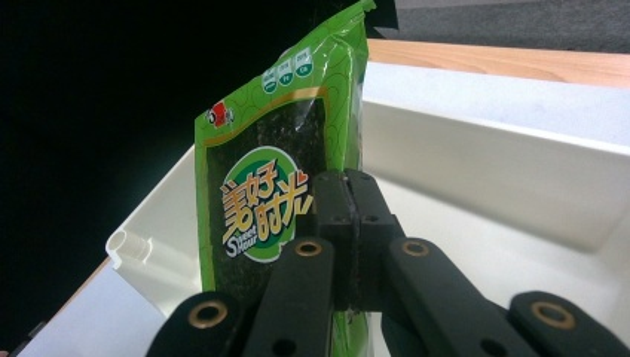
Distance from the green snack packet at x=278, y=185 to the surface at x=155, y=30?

approx. 91.8 centimeters

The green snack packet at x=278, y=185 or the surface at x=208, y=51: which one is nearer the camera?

the green snack packet at x=278, y=185

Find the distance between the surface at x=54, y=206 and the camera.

approx. 82.0 centimeters

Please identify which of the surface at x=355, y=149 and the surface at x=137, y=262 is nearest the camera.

the surface at x=355, y=149

